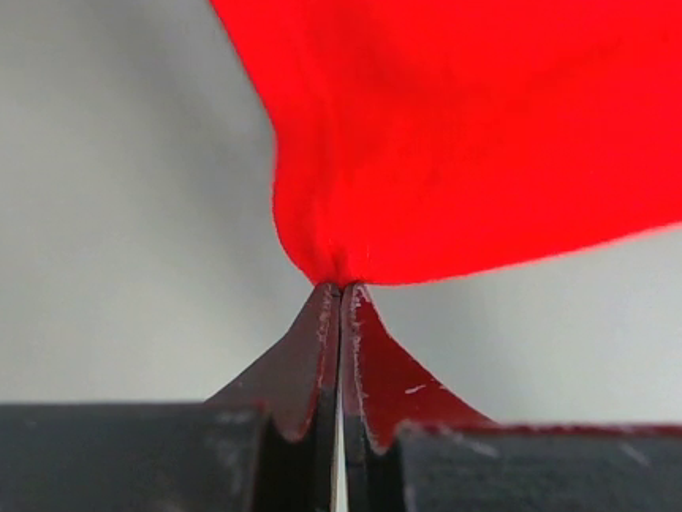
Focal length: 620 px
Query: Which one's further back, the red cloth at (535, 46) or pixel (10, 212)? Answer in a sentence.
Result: Pixel (10, 212) is the farther one.
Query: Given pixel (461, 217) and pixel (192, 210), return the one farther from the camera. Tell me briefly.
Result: Probably pixel (192, 210).
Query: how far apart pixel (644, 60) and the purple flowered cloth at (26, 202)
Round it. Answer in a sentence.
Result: This image doesn't seem to have a purple flowered cloth in it.
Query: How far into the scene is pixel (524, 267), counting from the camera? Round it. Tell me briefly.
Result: Estimated at 22 cm.
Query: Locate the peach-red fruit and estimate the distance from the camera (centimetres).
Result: I'd need a view that shows the peach-red fruit, and this one doesn't.
